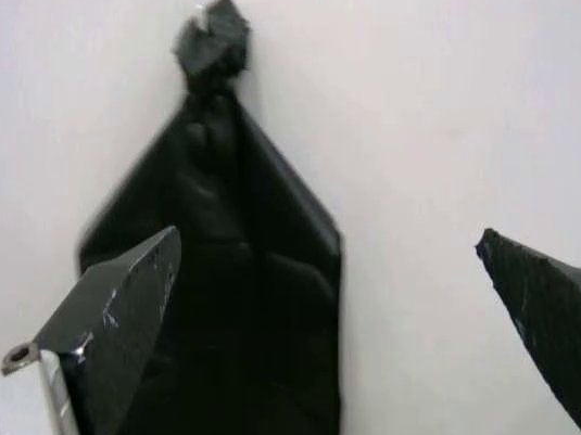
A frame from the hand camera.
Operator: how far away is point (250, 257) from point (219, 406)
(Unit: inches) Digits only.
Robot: 6.3
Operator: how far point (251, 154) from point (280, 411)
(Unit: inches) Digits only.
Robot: 8.5
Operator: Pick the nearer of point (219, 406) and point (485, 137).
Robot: point (485, 137)
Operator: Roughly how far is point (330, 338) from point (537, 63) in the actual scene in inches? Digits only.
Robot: 11.1
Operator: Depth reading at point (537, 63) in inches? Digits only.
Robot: 13.4
